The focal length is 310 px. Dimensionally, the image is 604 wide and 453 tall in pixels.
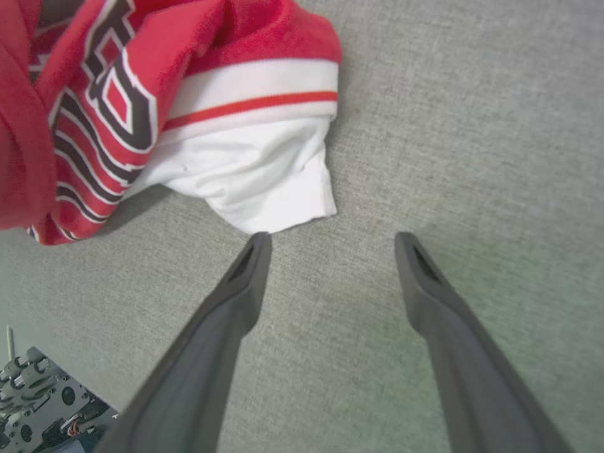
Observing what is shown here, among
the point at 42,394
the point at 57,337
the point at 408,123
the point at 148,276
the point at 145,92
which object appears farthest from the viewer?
the point at 42,394

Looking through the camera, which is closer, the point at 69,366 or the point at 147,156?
the point at 147,156

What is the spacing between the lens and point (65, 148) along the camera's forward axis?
0.400ft

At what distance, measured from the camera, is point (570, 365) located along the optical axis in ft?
0.311

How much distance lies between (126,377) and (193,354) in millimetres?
133

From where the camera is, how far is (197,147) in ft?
0.358

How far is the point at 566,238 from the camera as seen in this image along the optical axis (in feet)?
0.312

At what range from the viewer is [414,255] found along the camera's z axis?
3.60 inches

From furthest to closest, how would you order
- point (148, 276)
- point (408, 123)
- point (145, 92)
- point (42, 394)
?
point (42, 394) → point (148, 276) → point (408, 123) → point (145, 92)

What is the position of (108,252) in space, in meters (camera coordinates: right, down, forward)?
(-0.098, 0.013, 0.162)

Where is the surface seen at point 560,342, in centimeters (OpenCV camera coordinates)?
(8.8, 4.0, 9.6)

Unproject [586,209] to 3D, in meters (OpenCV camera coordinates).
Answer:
(0.096, -0.006, 0.093)

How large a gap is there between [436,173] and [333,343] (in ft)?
0.251

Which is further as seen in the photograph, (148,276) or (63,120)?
(148,276)

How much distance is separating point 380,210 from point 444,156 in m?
0.030

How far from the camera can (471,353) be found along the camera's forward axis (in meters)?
0.063

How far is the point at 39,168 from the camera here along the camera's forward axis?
0.365ft

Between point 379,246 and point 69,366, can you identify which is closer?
point 379,246

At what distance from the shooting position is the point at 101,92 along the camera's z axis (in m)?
0.100

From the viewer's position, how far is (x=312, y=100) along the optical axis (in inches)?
4.15

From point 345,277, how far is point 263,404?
69 millimetres

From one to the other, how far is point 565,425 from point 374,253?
0.089 metres

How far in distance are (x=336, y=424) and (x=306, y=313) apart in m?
0.047
